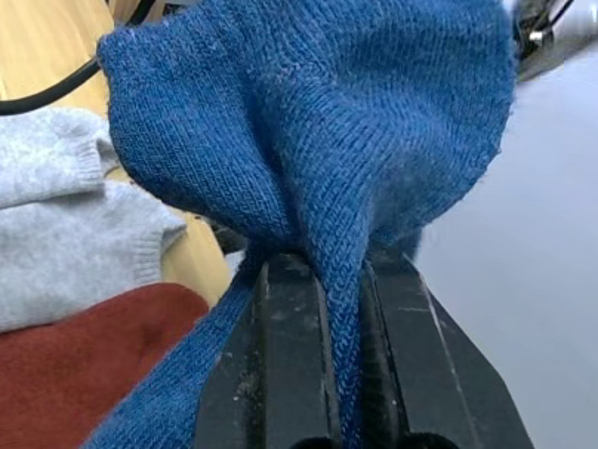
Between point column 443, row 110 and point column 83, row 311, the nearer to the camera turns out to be point column 443, row 110.
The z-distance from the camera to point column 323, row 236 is 8.7 cm.
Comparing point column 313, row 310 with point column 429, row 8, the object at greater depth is point column 429, row 8.
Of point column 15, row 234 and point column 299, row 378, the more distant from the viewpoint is point column 15, row 234.
